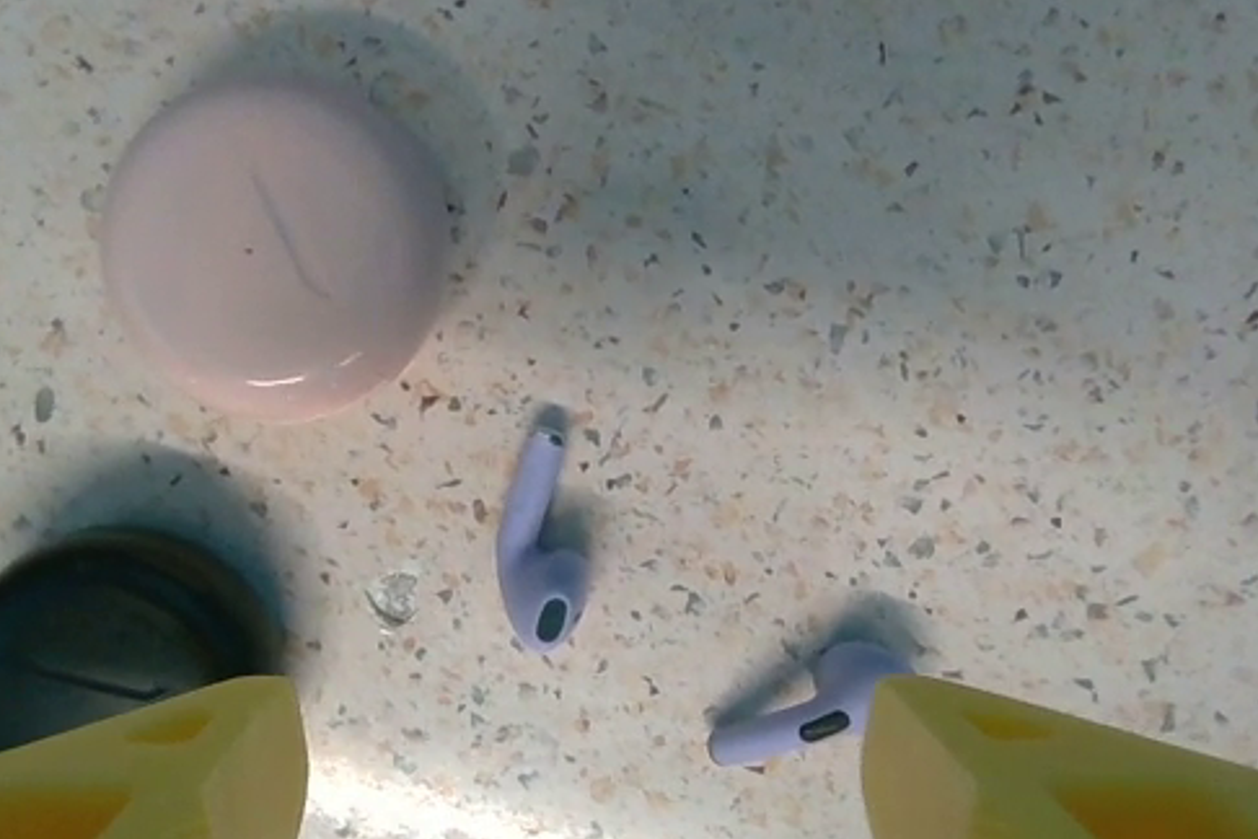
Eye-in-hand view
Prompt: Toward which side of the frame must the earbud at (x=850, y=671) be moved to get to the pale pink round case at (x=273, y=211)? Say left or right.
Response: left

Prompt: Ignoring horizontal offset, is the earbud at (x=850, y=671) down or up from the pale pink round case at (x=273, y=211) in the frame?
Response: down

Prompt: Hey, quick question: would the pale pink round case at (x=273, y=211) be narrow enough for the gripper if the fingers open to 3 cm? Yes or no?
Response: no

